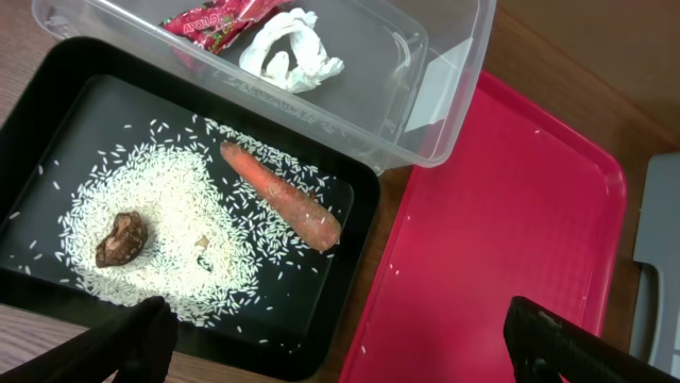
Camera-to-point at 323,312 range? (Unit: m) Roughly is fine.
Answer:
0.31 metres, roughly.
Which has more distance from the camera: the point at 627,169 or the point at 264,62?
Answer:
The farther one is the point at 627,169.
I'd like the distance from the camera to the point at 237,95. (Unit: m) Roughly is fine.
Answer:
Estimated at 0.26 metres.
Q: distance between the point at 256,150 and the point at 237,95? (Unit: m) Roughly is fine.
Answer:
0.06 metres or so.
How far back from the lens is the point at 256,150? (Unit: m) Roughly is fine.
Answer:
Roughly 0.31 metres.
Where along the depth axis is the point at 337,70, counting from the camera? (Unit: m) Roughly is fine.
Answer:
0.33 metres or so.
